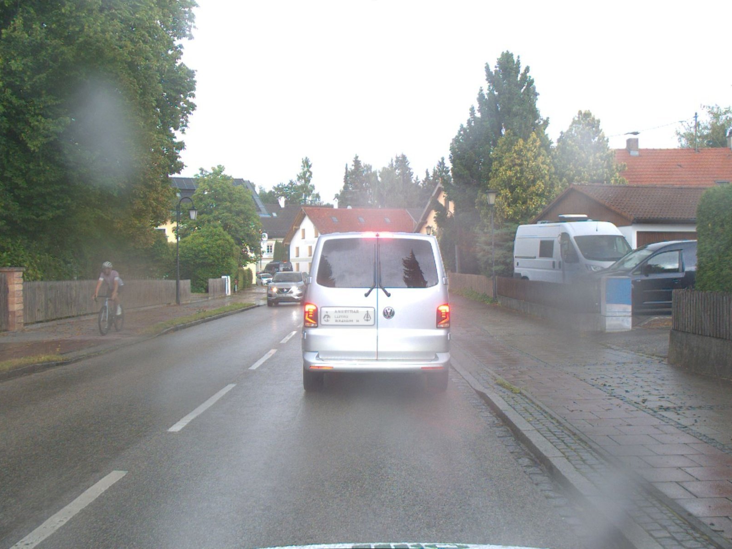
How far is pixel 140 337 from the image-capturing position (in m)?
17.6

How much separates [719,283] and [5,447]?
29.5ft

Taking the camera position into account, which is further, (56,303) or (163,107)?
(163,107)

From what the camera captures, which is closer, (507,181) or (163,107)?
(163,107)

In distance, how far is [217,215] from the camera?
54.8m

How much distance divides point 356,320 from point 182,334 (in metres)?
11.0

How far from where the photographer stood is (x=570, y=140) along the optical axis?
32.0 m

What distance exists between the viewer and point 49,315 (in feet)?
63.9

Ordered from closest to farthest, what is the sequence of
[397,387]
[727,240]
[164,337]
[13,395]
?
[397,387], [13,395], [727,240], [164,337]

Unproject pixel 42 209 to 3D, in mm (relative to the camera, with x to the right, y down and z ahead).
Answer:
(-7913, -1524, 18134)

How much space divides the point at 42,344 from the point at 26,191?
442 cm

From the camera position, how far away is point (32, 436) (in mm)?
6812

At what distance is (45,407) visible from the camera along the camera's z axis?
8.33 meters

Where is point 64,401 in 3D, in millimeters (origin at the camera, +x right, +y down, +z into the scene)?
(-3541, 1421, 8702)

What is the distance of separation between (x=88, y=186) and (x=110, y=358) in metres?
6.57

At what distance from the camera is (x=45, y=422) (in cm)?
756

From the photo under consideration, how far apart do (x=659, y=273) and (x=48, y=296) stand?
51.1 feet

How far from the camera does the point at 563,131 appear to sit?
33.1 m

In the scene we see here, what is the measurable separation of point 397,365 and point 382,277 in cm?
102

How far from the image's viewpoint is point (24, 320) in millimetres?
17912

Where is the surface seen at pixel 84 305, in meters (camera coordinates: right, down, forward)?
(-8.38, 0.88, 22.08)

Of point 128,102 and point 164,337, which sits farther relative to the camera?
point 128,102

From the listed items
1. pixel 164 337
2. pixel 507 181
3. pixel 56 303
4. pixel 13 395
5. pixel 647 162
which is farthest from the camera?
pixel 647 162
